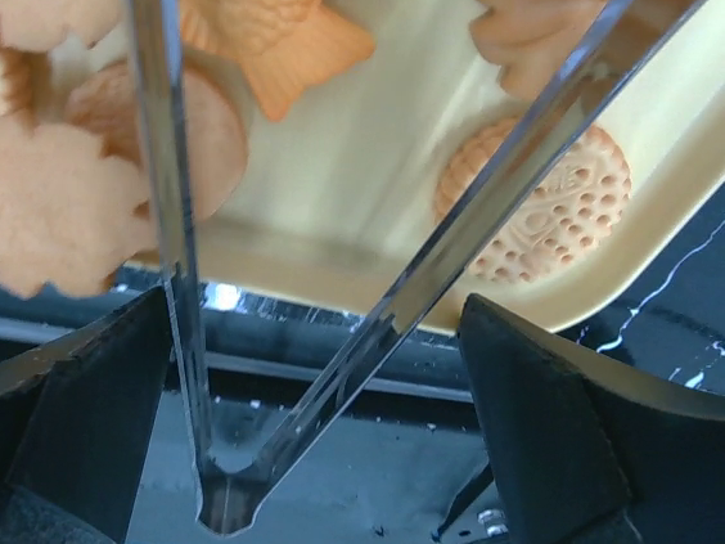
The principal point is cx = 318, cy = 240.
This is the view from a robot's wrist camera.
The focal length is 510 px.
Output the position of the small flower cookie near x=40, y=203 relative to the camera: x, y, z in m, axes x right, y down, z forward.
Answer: (-0.059, -0.008, 0.106)
